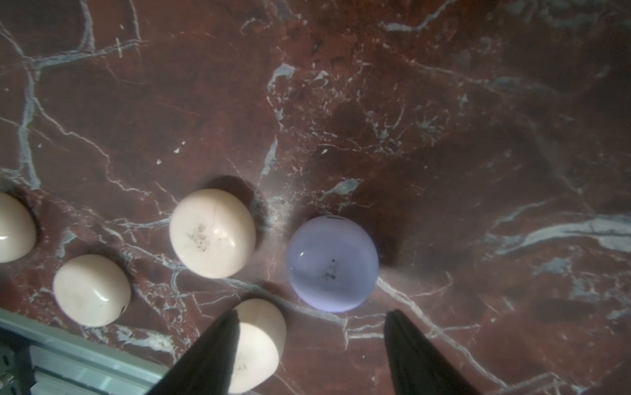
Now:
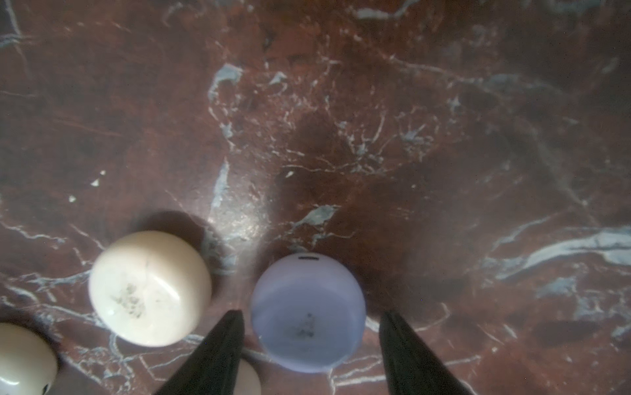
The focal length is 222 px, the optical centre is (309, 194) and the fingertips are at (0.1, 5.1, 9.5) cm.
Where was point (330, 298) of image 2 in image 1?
[350, 249]
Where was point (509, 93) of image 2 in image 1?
[511, 92]
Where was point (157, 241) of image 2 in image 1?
[221, 195]
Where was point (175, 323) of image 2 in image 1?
[229, 259]
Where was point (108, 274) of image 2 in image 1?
[186, 216]
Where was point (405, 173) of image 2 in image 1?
[419, 155]
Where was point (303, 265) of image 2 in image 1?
[330, 222]
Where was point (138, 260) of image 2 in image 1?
[208, 207]
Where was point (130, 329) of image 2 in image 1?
[196, 260]
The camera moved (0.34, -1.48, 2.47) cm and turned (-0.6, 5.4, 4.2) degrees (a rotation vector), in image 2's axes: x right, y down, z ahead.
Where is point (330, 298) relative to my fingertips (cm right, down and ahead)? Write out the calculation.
Same point in image 1: (350, 249)
Lens distortion: small
With the camera's turn undone = (350, 249) rotated by (0.6, -5.4, -4.2) degrees = (332, 243)
Shift in y = 243 - 298 = -55 px
Pixels from centre = 243 - 194 = 49 px
Depth = (focal length * move down - pixels from centre * move ahead) / shift = (222 * (-1.48) - 49 * 2.47) / (-55) = (-328.56 - 121.03) / (-55) = -449.59 / (-55) = 8.2 cm
Right of the camera ~ 0.7 cm
Down from the camera ~ 3.6 cm
From the fingertips = (right, down, depth) - fingertips = (0.7, 3.6, 8.2) - (0.1, 5.1, 9.5) = (0.6, -1.5, -1.3) cm
Would the fingertips close on that exact spot? no
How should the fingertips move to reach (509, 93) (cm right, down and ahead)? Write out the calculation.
Same point in image 1: (511, 92)
Lens distortion: small
With the camera's turn undone = (511, 92) rotated by (0.6, -5.4, -4.2) degrees = (469, 84)
Shift in x = 469 - 509 = -40 px
Pixels from centre = 469 - 309 = 160 px
Depth = (focal length * move right - pixels from centre * move ahead) / shift = (222 * 0.34 - 160 * 2.47) / (-40) = (75.48 - 395.2) / (-40) = -319.72 / (-40) = 8.0 cm
Right of the camera ~ 7.2 cm
Down from the camera ~ -3.4 cm
From the fingertips = (right, down, depth) - fingertips = (7.2, -3.4, 8.0) - (0.1, 5.1, 9.5) = (7.1, -8.5, -1.5) cm
Would the fingertips close on that exact spot? no
